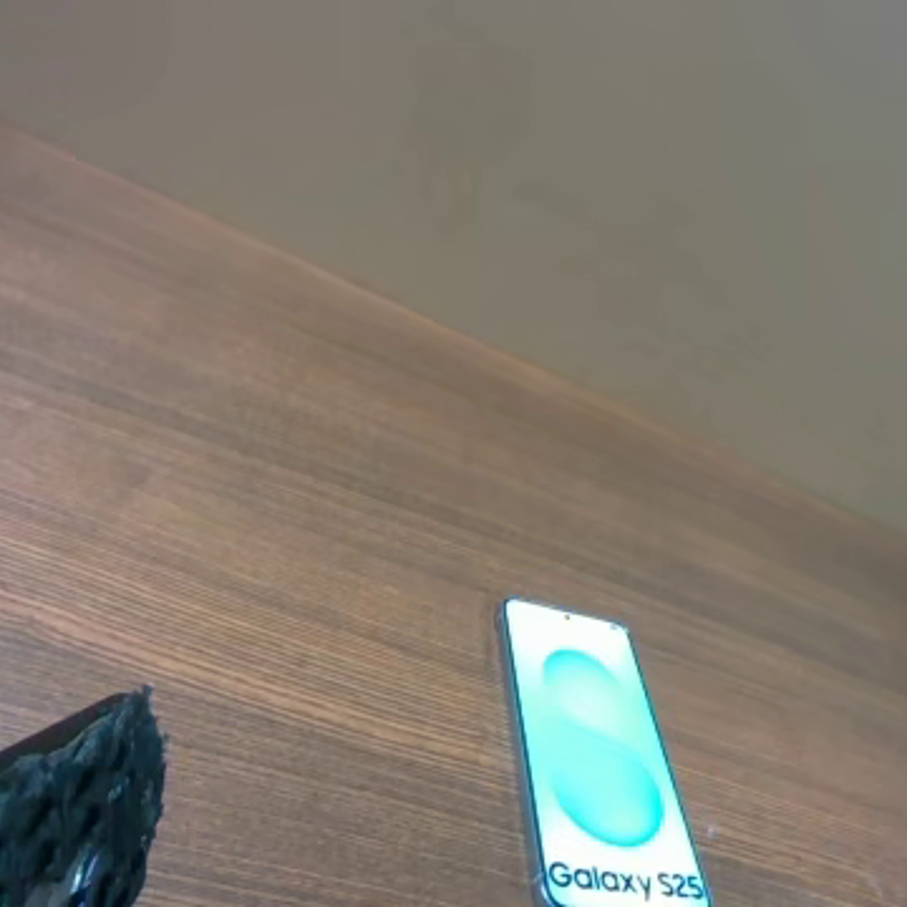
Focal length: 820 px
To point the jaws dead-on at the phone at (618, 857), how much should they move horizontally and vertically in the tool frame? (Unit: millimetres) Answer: It's 21 mm right and 188 mm down.
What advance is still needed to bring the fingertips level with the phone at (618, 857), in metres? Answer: Something like 0.130 m.
